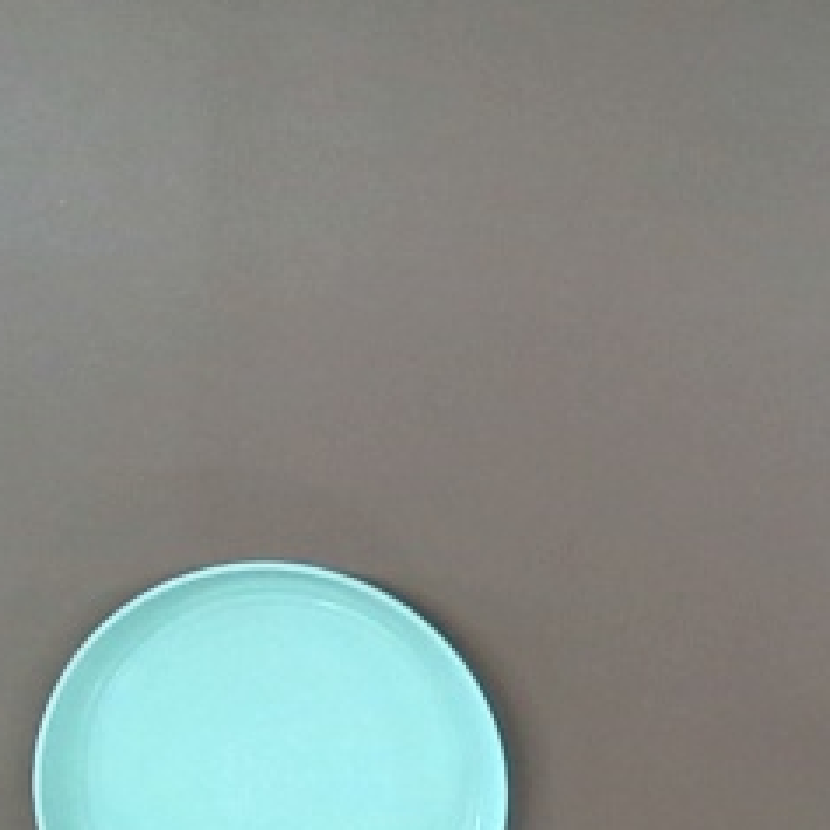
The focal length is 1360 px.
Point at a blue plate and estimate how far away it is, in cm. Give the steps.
Pixel: (274, 775)
Edges: (36, 789), (506, 789)
Size in the image = 506 - 36 = 470 px
Real size ≈ 19.8 cm
Distance = focal length × real size / size in the image = 1360 × 19.8 / 470 = 57.3 cm
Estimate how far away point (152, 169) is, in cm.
54.8
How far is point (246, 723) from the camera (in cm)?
58.2
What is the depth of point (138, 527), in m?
0.574
